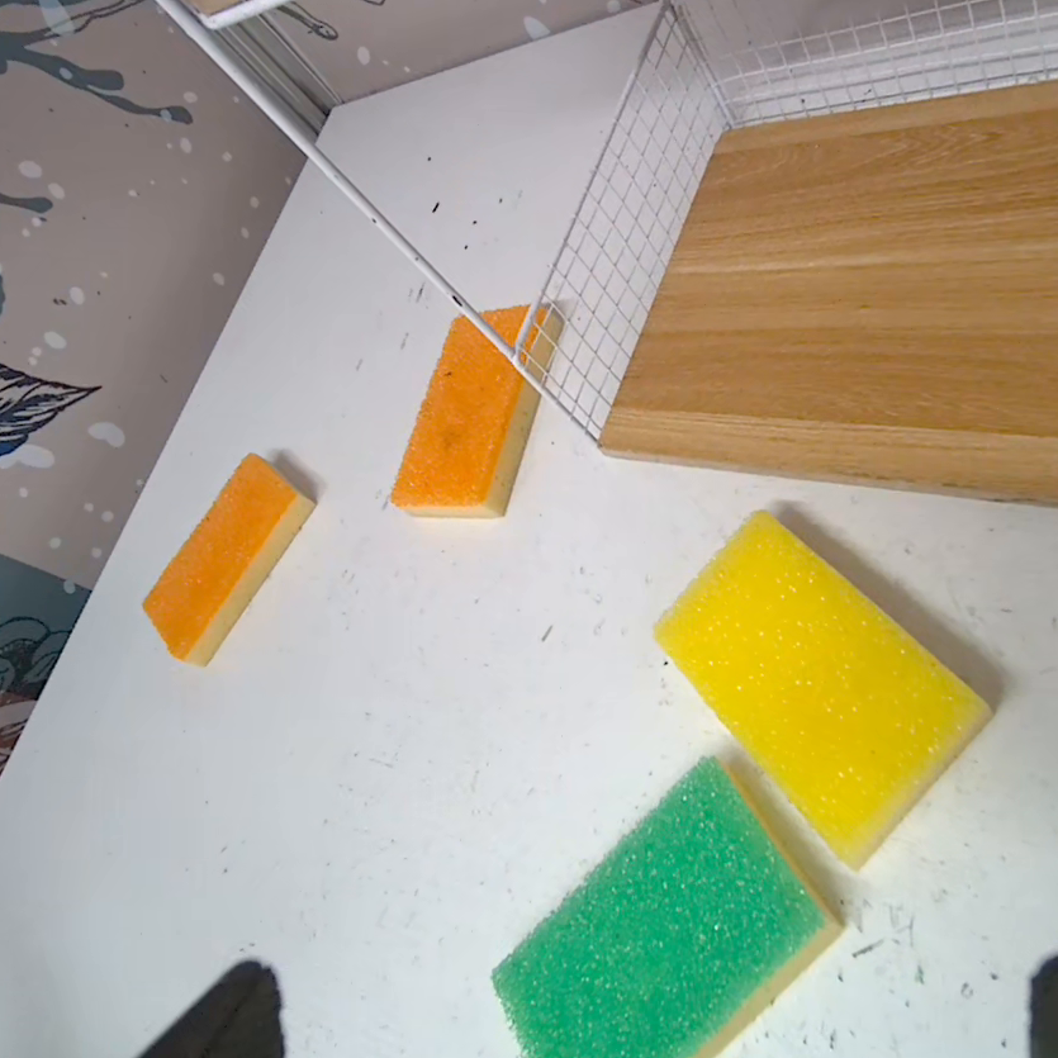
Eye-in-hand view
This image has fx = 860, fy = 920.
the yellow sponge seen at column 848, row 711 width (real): 2.6in
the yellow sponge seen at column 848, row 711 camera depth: 11.7in
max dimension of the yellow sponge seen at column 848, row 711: 4.5in
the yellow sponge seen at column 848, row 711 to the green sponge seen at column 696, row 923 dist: 3.4in
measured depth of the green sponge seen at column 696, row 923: 11.5in
